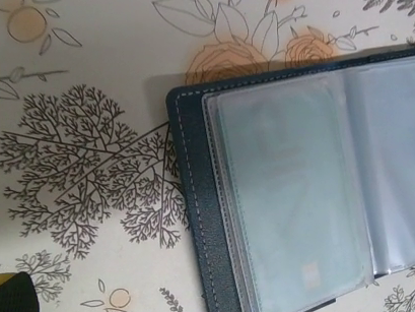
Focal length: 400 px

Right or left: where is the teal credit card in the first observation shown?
right
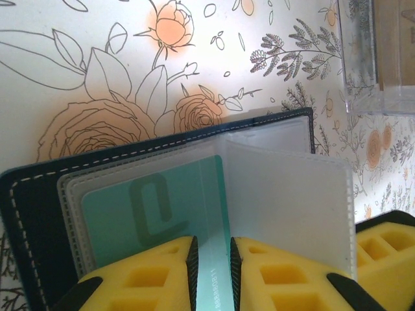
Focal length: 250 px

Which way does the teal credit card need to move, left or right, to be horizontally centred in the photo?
right
